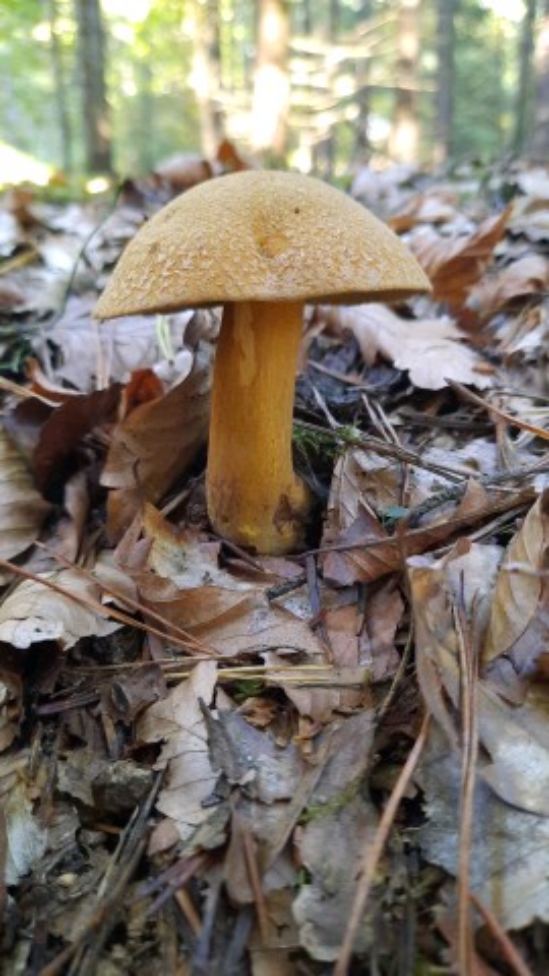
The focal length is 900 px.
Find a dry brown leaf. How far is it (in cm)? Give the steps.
Pixel: (336, 840)
Edge pixels: (320, 958), (352, 716)
Span in pixels = √((352 − 320)² + (958 − 716)²) = 244 px
True span ≈ 4.5 cm
Distance = focal length × true span / span in pixels = 900 × 4.5 / 244 = 16.6 cm
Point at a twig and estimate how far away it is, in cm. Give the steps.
Pixel: (133, 604)
Edge pixels: (35, 543), (214, 655)
Span in pixels = √((214 − 35)² + (655 − 543)²) = 211 px
True span ≈ 5.0 cm
Distance = focal length × true span / span in pixels = 900 × 5.0 / 211 = 21.3 cm
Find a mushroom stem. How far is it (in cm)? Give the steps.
Pixel: (257, 430)
Edge pixels: (257, 301), (257, 550)
Span in pixels = 550 − 301 = 249 px
True span ≈ 6.7 cm
Distance = focal length × true span / span in pixels = 900 × 6.7 / 249 = 24.2 cm
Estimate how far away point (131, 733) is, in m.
0.195
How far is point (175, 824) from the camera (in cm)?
17.3
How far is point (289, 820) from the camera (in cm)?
17.0
